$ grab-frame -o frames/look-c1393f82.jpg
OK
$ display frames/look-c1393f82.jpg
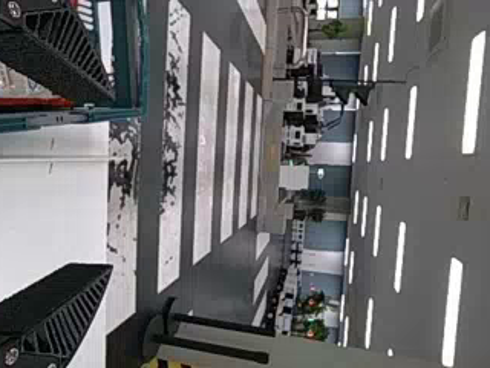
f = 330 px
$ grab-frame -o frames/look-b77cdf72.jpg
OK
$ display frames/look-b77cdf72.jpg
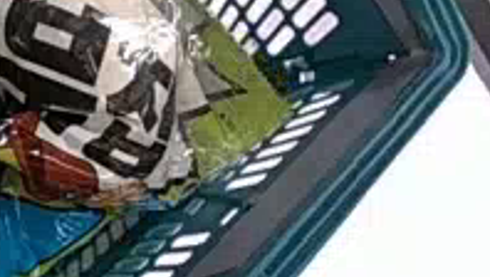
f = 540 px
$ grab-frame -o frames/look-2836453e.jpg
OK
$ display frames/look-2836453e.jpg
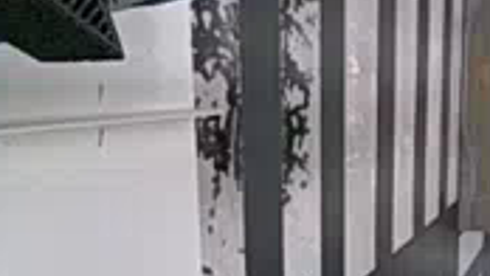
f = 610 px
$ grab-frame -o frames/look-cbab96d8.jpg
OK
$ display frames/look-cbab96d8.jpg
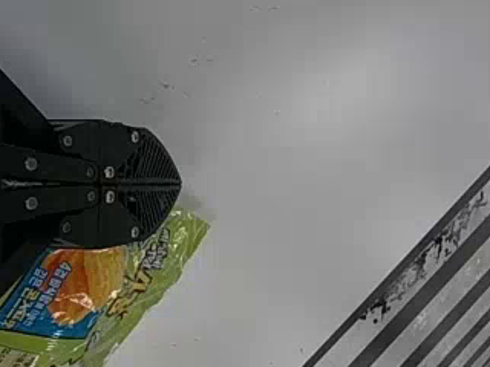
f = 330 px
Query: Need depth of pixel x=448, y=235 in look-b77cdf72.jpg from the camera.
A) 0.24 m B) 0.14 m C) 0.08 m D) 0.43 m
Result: D) 0.43 m
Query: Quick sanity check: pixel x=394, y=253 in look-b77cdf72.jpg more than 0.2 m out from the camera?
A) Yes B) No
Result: A) Yes
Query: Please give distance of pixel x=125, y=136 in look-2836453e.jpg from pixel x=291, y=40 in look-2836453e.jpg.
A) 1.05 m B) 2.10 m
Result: B) 2.10 m
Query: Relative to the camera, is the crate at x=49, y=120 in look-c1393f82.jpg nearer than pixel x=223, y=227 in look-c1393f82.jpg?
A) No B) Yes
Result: B) Yes
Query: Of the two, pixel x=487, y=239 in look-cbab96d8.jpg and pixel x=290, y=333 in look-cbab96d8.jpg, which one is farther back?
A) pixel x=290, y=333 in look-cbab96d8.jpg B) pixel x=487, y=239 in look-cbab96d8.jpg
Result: B) pixel x=487, y=239 in look-cbab96d8.jpg
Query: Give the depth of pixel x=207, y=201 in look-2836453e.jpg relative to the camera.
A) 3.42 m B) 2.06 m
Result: B) 2.06 m
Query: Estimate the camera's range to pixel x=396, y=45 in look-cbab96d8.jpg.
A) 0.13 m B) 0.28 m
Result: B) 0.28 m
